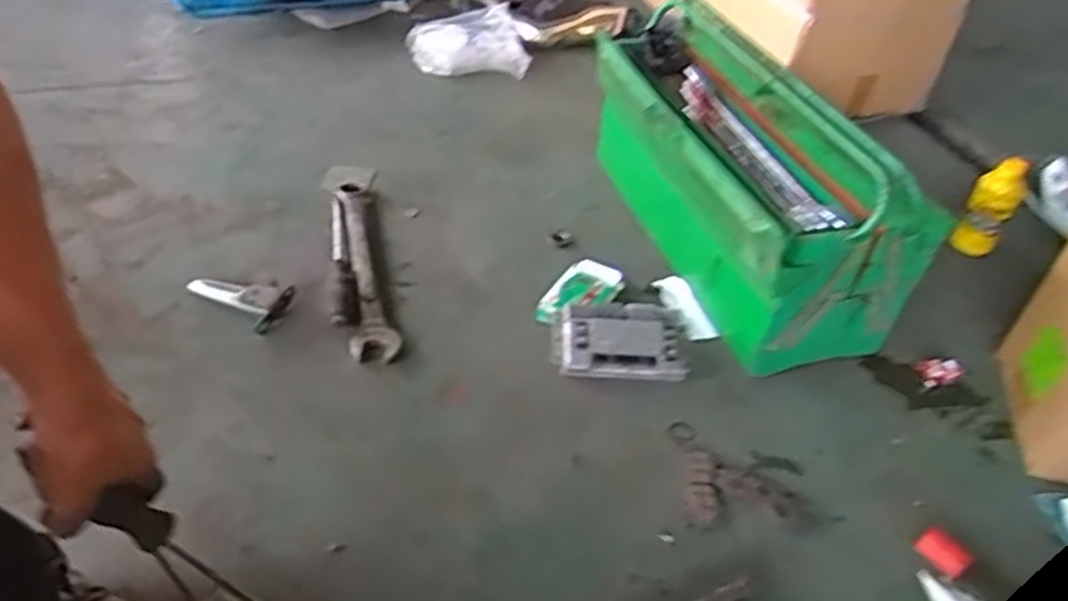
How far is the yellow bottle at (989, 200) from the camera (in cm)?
121.8
